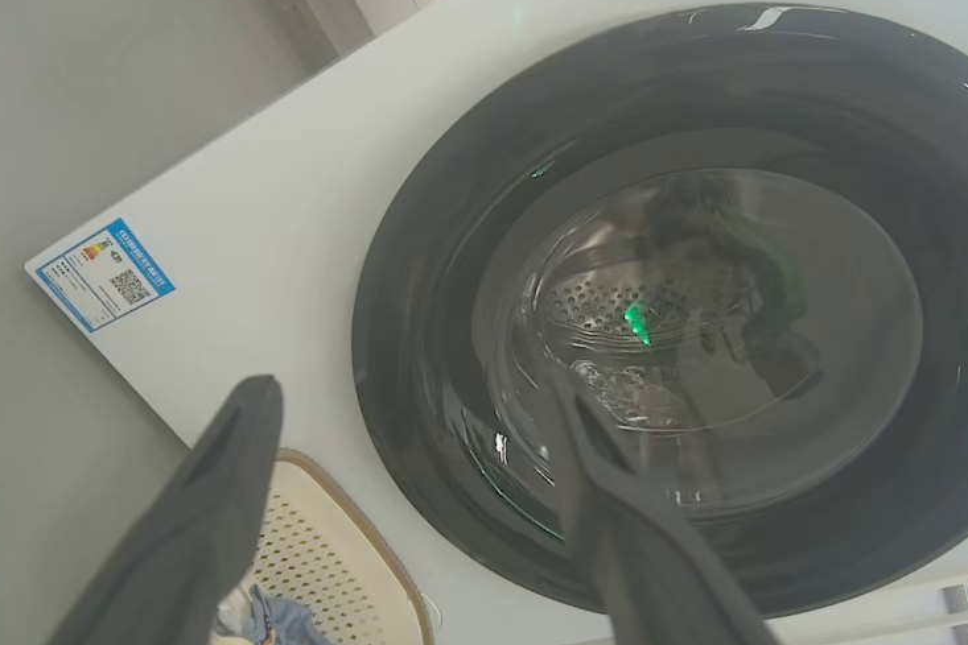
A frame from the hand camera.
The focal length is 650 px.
Ignore everything else; how wide is the small blue label at (107, 278) (inches)? Return JSON.
Answer:
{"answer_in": 2.6}
For this image, determine the depth of the washing machine at (800, 164). Report lengths in inches. Return JSON.
Answer:
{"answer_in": 15.5}
distance camera the small blue label at (107, 278)
Report lengths in inches. Return JSON.
Answer:
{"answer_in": 20.3}
how far is it the washing machine at (800, 164) to the small blue label at (107, 278)
Report lengths in inches. Return JSON.
Answer:
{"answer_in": 19.8}
